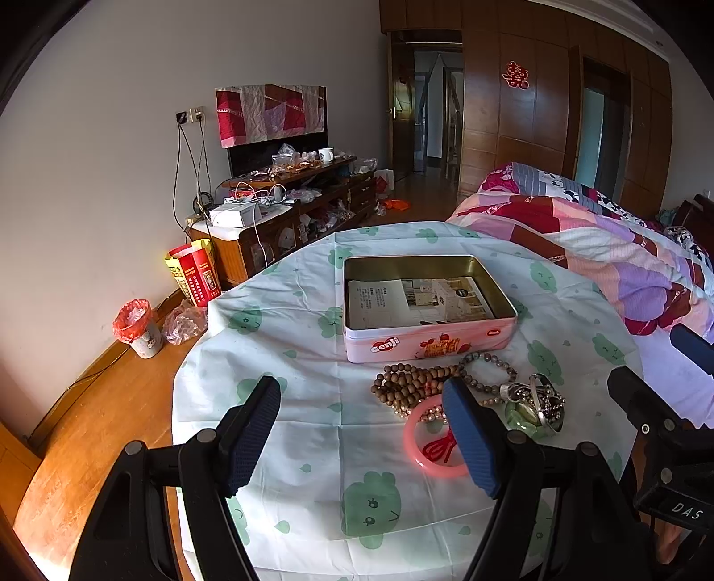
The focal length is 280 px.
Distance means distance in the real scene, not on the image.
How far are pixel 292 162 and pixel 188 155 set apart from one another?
60.8 centimetres

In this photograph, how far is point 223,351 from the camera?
28.6 centimetres

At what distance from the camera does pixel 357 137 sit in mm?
2308

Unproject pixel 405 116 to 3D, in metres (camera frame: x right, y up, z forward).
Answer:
(0.613, 2.546, 2.985)

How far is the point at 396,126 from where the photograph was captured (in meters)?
2.82

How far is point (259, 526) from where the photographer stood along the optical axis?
0.15 metres

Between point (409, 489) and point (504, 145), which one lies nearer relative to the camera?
point (409, 489)

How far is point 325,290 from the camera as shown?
39.2 cm

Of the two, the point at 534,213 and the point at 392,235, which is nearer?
the point at 392,235

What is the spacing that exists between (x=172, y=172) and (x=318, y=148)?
109.8 centimetres

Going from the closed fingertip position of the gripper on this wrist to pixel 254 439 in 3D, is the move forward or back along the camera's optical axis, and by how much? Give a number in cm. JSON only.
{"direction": "back", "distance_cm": 4.8}

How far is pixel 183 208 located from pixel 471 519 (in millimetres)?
1628

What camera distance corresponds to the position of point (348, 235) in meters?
0.52

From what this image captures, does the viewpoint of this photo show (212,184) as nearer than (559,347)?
No

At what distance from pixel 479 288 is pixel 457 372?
0.18 meters

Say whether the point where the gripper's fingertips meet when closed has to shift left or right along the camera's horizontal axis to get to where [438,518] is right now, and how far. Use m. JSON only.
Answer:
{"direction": "right", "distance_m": 0.058}

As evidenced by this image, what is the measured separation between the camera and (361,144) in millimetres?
2407

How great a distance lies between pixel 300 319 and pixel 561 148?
321.7cm

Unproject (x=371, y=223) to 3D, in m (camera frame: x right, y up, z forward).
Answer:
(0.092, 0.671, 2.108)

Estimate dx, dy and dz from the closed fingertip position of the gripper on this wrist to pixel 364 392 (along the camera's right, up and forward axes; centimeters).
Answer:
(0.5, -4.8, 12.9)

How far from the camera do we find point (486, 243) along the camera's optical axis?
1.612ft

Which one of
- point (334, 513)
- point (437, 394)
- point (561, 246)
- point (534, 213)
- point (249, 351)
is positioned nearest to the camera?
point (334, 513)

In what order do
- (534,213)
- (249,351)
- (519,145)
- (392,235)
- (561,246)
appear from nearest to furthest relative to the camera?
(249,351), (392,235), (561,246), (534,213), (519,145)

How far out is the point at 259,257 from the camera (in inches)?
50.56

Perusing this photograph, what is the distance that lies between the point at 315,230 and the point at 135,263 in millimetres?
1113

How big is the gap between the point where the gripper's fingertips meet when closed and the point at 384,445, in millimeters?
118

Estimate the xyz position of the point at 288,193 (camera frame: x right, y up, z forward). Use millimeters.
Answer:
(-418, 667, 1463)
